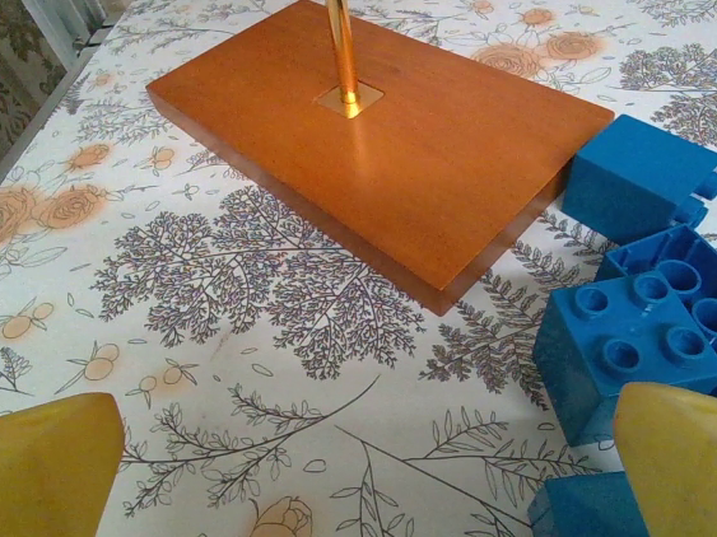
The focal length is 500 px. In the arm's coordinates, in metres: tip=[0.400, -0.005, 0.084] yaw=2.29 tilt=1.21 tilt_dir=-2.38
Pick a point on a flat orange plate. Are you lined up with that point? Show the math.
Flat orange plate: pixel (378, 143)
Going straight down, the gripper lands at: (394, 509)
Gap right in the image ≈ 0.003 m
Gap up in the image ≈ 0.141 m
Image right, in the arm's axes = (cos(yaw), sin(yaw)) = (cos(2.29), sin(2.29)) = (-0.659, 0.752)
Image up, in the arm's axes = (-sin(yaw), cos(yaw)) = (-0.752, -0.659)
Move = gap right × image right + gap up × image up = 0.003 × (-0.659, 0.752) + 0.141 × (-0.752, -0.659) = (-0.108, -0.091) m
Target = tip + move = (0.400, -0.005) + (-0.108, -0.091) = (0.292, -0.096) m
Distance to move = √((-0.108)² + (-0.091)²) = 0.141 m
Lined up (within 0.02 m)? 0.141 ≥ 0.02, so no
